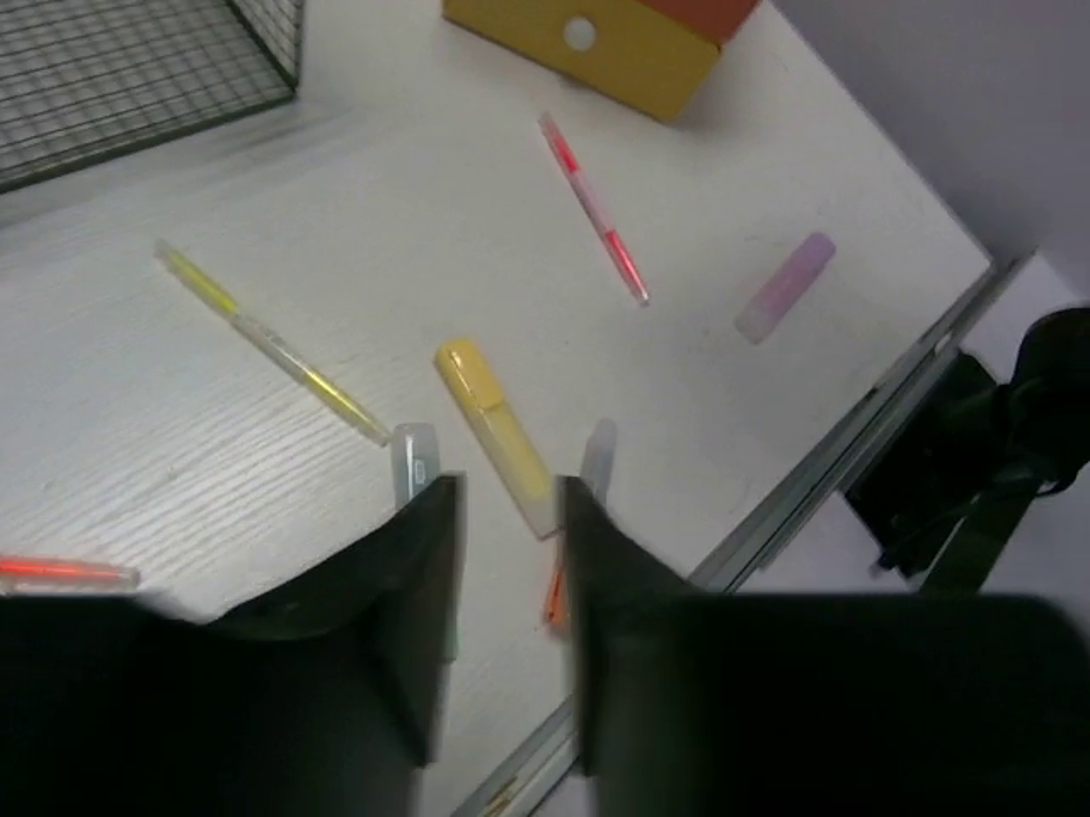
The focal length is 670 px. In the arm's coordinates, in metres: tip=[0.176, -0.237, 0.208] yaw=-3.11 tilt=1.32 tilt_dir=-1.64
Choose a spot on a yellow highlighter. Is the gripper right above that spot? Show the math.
Yellow highlighter: at (494, 417)
Where the gripper would land: (370, 605)
Error right in the picture ≈ 0.054 m
Error up in the picture ≈ 0.099 m
Picture right, in the arm's axes = (cos(yaw), sin(yaw)) = (cos(-3.11), sin(-3.11)) = (-1.000, -0.032)
Picture up, in the arm's axes = (-sin(yaw), cos(yaw)) = (0.032, -1.000)
Move = error right * picture right + error up * picture up = 0.054 * (-1.000, -0.032) + 0.099 * (0.032, -1.000) = (-0.051, -0.101) m
Goal = tip + move = (0.176, -0.237) + (-0.051, -0.101) = (0.125, -0.338) m
Distance to move = sqrt((-0.051)^2 + (-0.101)^2) = 0.113 m
Lined up (within 0.02 m)? 0.113 >= 0.02, so no
